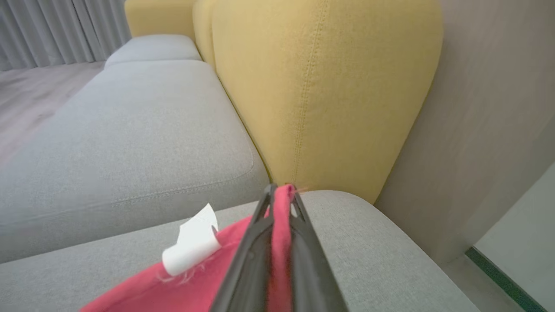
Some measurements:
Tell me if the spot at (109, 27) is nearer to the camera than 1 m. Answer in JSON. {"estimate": false}
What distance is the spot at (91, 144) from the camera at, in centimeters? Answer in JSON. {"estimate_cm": 44.3}
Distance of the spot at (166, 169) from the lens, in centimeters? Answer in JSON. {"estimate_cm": 41.4}
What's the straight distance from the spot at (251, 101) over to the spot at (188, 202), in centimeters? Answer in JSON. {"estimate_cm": 31.0}
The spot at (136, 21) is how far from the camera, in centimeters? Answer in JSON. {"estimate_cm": 193.1}
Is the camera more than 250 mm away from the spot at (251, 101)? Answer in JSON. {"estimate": true}
